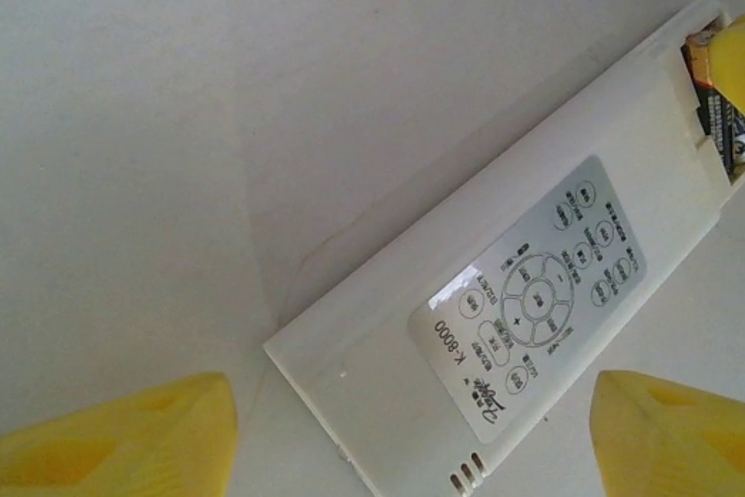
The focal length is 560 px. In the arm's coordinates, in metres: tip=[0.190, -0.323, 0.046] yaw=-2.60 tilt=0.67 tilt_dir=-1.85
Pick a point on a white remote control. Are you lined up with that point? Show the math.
White remote control: pixel (517, 321)
Where the gripper would land if lowered straight down: (378, 377)
Offset right in the image ≈ 0.033 m
Offset up in the image ≈ 0.006 m
Image right, in the arm's axes = (cos(yaw), sin(yaw)) = (cos(-2.60), sin(-2.60)) = (-0.857, -0.516)
Image up, in the arm's axes = (-sin(yaw), cos(yaw)) = (0.516, -0.857)
Move = offset right × image right + offset up × image up = 0.033 × (-0.857, -0.516) + 0.006 × (0.516, -0.857) = (-0.025, -0.022) m
Goal = tip + move = (0.190, -0.323) + (-0.025, -0.022) = (0.165, -0.345) m
Length of the move = √((-0.025)² + (-0.022)²) = 0.033 m
Lined up (within 0.02 m)? 0.033 ≥ 0.02, so no
